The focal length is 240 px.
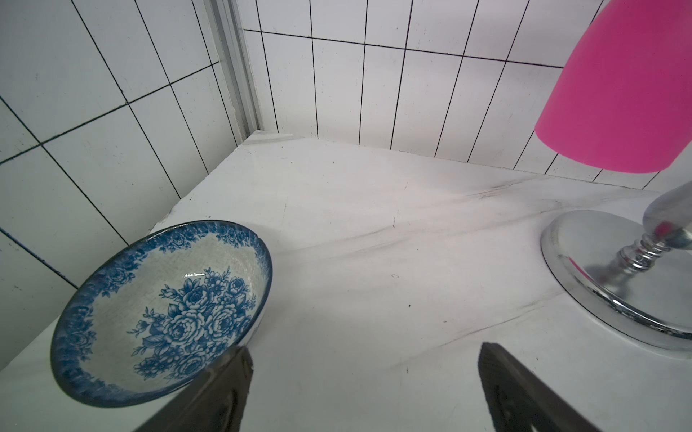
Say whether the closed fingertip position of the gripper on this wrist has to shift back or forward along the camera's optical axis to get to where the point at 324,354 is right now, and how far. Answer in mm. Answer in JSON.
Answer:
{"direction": "forward", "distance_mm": 88}

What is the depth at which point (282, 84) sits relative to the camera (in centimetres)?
38.0

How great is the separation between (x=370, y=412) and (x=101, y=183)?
0.316 m

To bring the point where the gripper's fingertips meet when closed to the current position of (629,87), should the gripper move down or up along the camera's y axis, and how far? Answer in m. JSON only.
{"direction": "up", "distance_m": 0.119}

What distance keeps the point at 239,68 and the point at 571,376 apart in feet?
1.659

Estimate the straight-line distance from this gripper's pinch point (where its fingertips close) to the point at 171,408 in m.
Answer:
0.058

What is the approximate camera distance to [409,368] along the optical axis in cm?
18.0

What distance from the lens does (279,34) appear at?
340mm

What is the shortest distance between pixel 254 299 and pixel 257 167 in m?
0.218

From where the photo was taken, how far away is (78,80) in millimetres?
214

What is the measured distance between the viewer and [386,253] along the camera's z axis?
251mm

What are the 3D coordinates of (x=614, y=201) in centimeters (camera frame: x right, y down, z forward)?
(36.6, -1.9, 34.1)

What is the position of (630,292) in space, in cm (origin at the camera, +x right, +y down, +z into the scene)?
(23.9, 6.2, 21.0)

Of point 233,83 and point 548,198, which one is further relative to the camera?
point 233,83

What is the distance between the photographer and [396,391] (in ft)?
0.559

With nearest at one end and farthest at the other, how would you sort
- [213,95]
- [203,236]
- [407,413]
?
[407,413]
[203,236]
[213,95]

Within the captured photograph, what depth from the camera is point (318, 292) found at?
0.217 metres

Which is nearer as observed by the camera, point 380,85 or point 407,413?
point 407,413

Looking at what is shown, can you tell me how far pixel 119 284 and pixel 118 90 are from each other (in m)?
0.199

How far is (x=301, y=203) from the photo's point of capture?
296 mm

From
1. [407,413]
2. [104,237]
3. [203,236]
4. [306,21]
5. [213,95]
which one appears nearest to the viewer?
[407,413]

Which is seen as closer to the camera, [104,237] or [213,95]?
[104,237]

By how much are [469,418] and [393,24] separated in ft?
1.225

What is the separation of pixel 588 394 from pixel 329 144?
39.2 cm

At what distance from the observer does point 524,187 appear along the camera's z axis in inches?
13.73

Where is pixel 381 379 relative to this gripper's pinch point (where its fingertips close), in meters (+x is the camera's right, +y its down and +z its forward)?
(0.019, 0.060, 0.079)

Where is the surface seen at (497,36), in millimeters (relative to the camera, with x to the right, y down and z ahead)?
(168, -197, 283)
